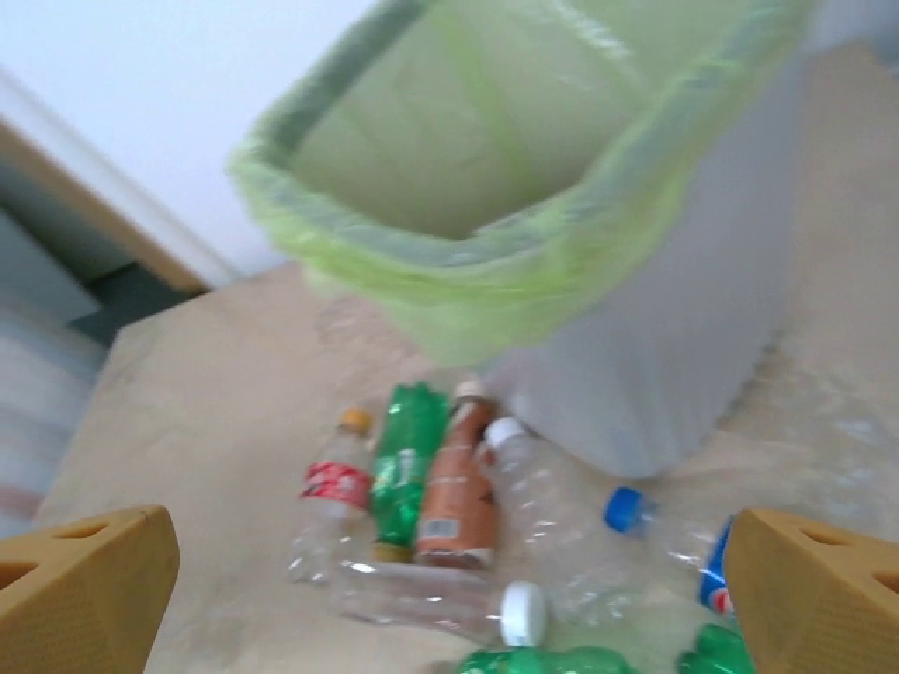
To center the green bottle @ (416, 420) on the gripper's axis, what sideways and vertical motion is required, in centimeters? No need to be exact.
Move the gripper 3 cm left and 22 cm down.
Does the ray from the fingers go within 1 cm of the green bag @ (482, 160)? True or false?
False
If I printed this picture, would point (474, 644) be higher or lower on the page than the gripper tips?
Point (474, 644) is lower in the picture.
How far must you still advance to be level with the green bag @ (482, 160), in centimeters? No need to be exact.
That'd be 38 cm.
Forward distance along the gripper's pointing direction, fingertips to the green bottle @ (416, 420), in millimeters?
Around 335 mm to go.
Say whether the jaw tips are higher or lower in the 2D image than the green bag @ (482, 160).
The jaw tips are lower in the 2D image.
